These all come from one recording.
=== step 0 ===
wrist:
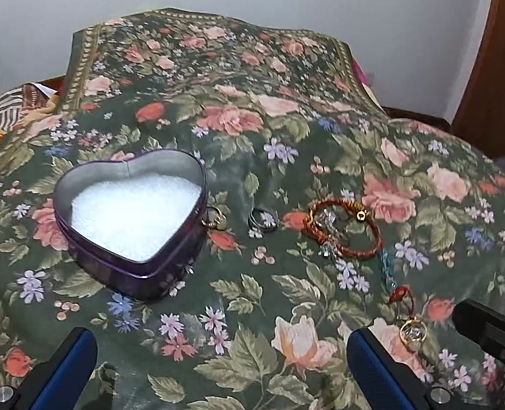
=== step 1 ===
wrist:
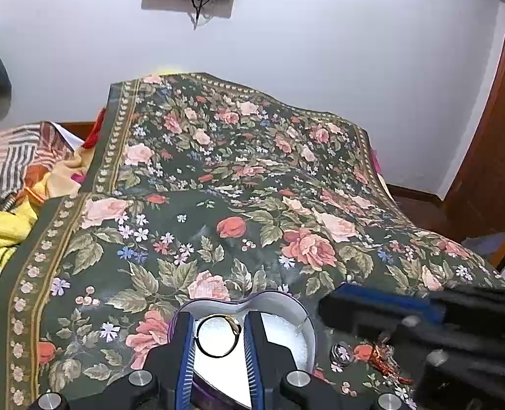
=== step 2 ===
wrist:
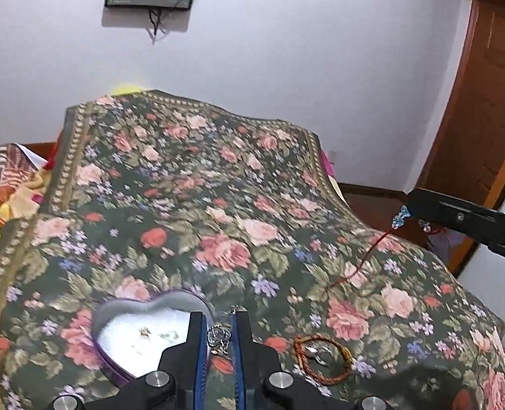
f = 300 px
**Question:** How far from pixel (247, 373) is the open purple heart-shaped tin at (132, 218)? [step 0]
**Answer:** The segment joining the open purple heart-shaped tin at (132, 218) and pixel (247, 373) has a length of 10.6 centimeters.

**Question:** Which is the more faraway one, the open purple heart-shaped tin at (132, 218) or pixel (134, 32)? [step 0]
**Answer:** Of the open purple heart-shaped tin at (132, 218) and pixel (134, 32), the more distant from the viewpoint is pixel (134, 32).

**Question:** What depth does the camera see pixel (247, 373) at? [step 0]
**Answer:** Pixel (247, 373) sits 13.0 centimeters from the camera.

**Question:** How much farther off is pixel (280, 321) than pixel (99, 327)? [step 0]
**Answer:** Along the optical axis, pixel (280, 321) is offset behind pixel (99, 327) by 2.4 centimeters.

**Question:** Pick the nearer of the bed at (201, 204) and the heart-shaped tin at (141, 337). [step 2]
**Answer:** Of the bed at (201, 204) and the heart-shaped tin at (141, 337), nearest the camera position is the heart-shaped tin.

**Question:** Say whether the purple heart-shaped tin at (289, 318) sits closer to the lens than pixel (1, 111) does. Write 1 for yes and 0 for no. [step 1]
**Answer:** 1

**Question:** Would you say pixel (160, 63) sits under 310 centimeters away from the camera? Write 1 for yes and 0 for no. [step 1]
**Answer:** 1

